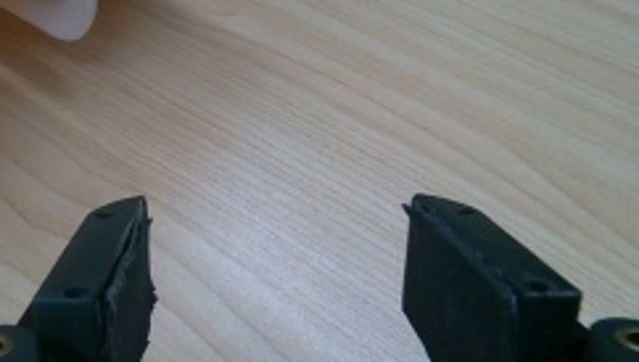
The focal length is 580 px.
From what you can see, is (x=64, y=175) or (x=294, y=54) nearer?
(x=64, y=175)

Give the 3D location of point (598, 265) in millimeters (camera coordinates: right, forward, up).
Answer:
(83, 188, -26)

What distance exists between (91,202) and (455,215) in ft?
0.439

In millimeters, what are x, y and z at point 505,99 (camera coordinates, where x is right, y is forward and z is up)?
(68, 230, 31)

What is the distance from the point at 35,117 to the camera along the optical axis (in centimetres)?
20.8

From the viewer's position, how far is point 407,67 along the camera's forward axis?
237 millimetres

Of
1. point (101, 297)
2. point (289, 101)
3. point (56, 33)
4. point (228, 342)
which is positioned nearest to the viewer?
point (101, 297)

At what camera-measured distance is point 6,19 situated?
241 mm

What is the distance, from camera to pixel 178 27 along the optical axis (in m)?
0.244

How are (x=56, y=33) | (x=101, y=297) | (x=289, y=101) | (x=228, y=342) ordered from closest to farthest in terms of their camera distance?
(x=101, y=297) → (x=228, y=342) → (x=56, y=33) → (x=289, y=101)

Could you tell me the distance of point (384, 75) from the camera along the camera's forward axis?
0.233m

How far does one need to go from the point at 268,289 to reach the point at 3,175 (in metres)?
0.104

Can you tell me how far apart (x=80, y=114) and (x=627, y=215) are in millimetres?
193

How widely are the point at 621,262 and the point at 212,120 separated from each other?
0.142 m

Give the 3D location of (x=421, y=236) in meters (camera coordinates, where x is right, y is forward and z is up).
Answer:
(0.016, 0.099, -0.009)

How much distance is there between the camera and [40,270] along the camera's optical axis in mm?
170

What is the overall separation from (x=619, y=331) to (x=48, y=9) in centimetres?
18.6

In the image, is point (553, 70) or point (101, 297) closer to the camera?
point (101, 297)

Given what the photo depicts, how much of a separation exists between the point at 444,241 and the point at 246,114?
0.137 meters

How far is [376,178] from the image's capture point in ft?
0.663

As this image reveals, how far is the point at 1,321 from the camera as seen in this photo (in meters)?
0.159

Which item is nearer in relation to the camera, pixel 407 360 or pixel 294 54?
pixel 407 360

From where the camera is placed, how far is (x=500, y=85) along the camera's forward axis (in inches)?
9.19
